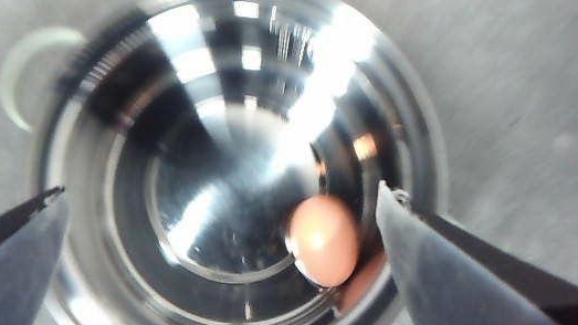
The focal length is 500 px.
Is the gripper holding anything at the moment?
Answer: The gripper's fingers are apart and nothing appears to be held between them.
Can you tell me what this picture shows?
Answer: A gripper's two fingers are positioned over a shiny metal container with a brown-orange egg-shaped object inside, on a grey surface.
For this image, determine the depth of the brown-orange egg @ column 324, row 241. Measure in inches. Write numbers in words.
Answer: Twelve inches
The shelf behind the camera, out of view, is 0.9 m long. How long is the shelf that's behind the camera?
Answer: The shelf is 0.9 m long.
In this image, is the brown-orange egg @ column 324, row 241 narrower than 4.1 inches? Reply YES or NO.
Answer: YES
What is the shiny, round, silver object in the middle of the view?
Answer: A metal bowl or pot
